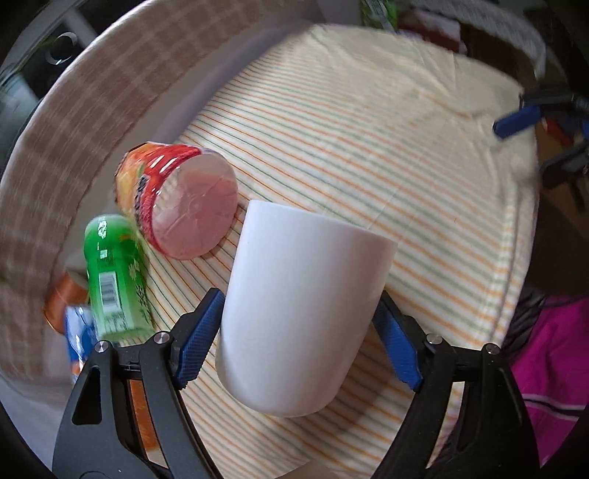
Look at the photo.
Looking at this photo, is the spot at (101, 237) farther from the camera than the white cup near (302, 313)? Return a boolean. True
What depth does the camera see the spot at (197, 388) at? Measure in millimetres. I'd estimate 146 millimetres.
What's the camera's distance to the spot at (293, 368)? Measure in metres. 0.076 metres, roughly.
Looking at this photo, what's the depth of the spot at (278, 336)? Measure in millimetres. It's roughly 77 millimetres from the lens.
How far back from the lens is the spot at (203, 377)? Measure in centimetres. Looks like 14.9 centimetres.
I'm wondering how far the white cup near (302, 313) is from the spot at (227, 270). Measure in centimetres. 11.6 centimetres
